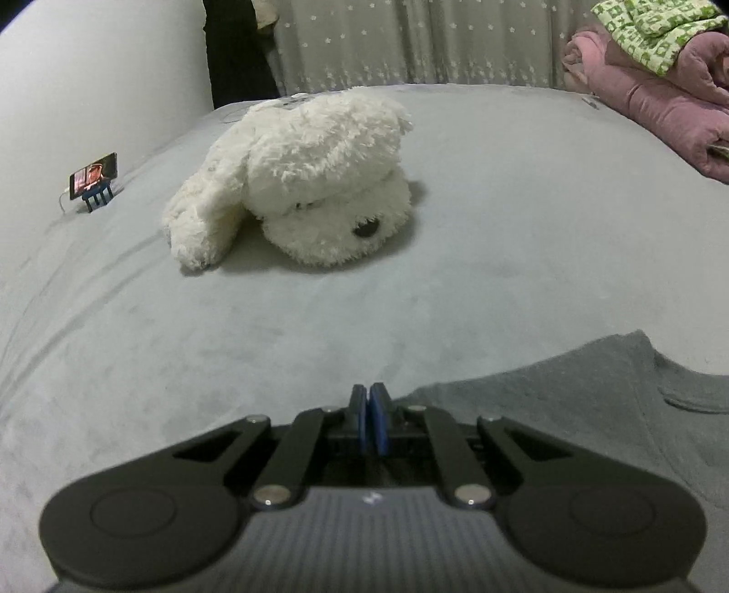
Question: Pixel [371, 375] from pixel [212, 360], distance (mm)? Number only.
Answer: 99

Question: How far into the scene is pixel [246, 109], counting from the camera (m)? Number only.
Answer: 1.05

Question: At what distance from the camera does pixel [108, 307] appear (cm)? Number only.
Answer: 25

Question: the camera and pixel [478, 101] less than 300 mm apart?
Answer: No.

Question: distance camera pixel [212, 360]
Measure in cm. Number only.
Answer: 19

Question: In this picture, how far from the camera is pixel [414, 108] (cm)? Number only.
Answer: 61

